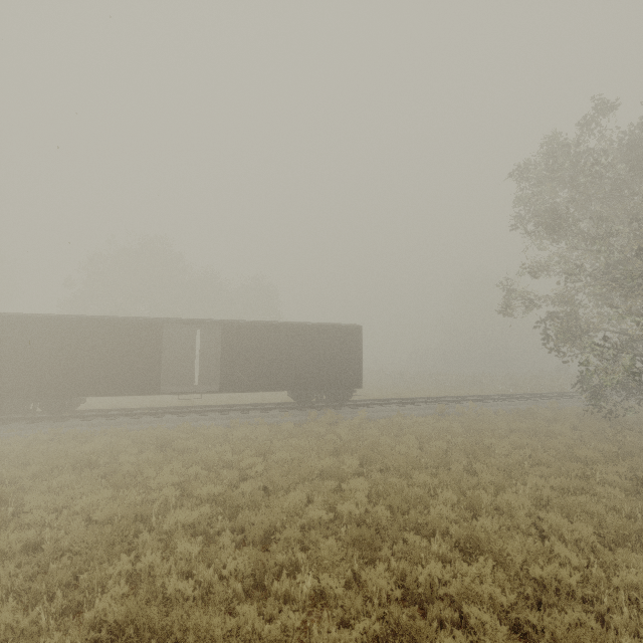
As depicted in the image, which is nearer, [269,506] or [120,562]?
[120,562]

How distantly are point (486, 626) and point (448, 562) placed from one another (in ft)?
6.68

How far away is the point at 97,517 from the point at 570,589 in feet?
27.2

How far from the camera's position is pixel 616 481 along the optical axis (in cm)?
854

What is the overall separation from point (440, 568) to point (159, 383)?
47.4ft

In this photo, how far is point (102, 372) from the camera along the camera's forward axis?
15.1 metres

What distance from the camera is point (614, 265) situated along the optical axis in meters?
12.9

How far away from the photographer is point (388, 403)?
19.7m

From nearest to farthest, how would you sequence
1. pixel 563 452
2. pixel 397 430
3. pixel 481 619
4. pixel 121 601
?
pixel 481 619, pixel 121 601, pixel 563 452, pixel 397 430

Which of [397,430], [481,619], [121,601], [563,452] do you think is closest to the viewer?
[481,619]

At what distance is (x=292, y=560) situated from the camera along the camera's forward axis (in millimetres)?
5617

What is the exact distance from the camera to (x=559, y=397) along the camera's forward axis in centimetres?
2342

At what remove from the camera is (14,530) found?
6.05 meters

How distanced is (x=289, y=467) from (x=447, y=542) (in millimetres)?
4614

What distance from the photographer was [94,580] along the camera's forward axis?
489 centimetres

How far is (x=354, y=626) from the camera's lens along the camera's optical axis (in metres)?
4.19

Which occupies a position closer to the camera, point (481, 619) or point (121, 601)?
point (481, 619)

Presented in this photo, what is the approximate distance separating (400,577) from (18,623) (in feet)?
17.4

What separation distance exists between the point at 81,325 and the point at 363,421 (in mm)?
14322

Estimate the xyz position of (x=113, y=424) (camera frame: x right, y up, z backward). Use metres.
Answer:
(-9.63, -4.75, -14.84)

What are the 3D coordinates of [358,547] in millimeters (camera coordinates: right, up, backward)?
(665, -4092, -5832)

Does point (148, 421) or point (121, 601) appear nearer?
point (121, 601)
